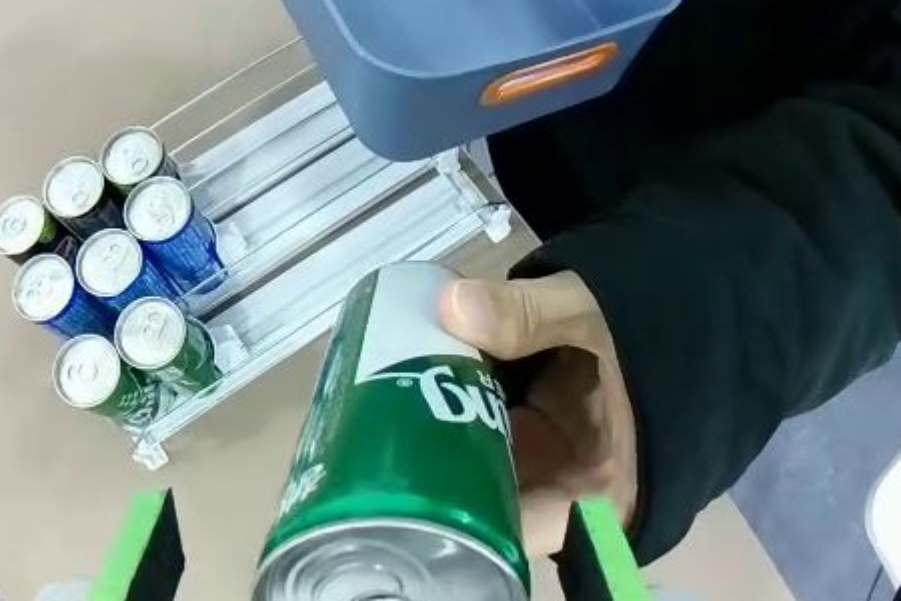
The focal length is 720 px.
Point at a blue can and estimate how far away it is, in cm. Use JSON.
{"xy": [163, 213], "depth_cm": 50.9}
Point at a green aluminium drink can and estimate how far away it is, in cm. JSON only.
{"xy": [393, 571], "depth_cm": 14.0}
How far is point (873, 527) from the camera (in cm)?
54.7
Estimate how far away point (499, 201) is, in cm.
64.0
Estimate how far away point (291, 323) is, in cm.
62.0
